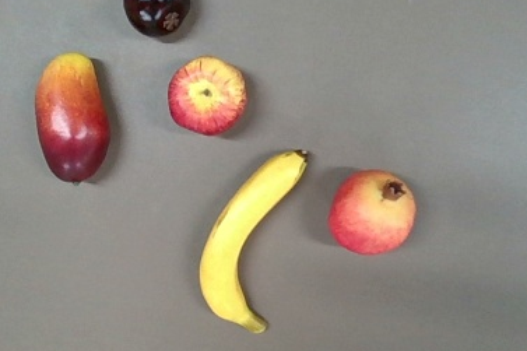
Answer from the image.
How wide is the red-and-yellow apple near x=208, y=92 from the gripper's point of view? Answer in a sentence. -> I'd say 0.069 metres.
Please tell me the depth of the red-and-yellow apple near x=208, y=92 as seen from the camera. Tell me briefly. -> Roughly 0.473 metres from the viewpoint.
